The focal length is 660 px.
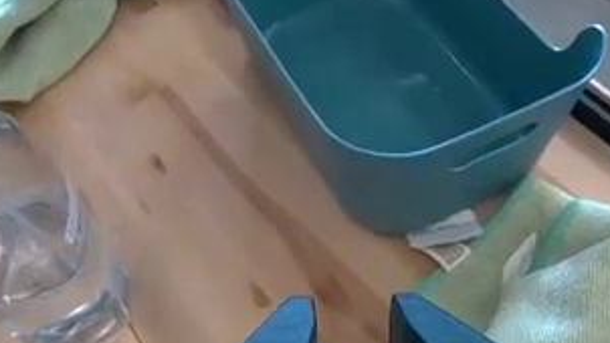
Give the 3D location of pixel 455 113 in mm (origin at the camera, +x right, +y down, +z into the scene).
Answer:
(115, -43, 509)

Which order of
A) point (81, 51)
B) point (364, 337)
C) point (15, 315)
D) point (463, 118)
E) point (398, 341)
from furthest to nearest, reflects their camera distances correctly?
point (81, 51), point (463, 118), point (364, 337), point (15, 315), point (398, 341)

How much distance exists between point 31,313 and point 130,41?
29.0 cm

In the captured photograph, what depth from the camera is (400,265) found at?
0.447 m

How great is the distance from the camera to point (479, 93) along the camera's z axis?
20.44 inches

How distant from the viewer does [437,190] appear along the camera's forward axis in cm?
39.9

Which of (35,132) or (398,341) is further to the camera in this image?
(35,132)

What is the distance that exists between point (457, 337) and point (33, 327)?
35.0cm

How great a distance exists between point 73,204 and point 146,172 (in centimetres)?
14.7

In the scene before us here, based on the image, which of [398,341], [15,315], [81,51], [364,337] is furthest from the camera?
[81,51]

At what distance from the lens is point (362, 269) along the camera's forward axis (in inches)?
17.60

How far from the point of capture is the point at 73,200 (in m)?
0.355

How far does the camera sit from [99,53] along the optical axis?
57.5 centimetres

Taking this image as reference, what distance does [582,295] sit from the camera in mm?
345

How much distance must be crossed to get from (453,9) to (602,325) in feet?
0.967

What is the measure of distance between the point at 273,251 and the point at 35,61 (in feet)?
0.870

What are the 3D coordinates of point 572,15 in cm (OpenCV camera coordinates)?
(71.2, -41.4, 177.6)

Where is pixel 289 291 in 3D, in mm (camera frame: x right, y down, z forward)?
(-10, 81, 441)

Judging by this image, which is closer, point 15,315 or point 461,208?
point 15,315

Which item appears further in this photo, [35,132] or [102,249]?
[35,132]

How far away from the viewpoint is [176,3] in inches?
23.86

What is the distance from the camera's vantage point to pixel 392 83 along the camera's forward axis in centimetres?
53.3
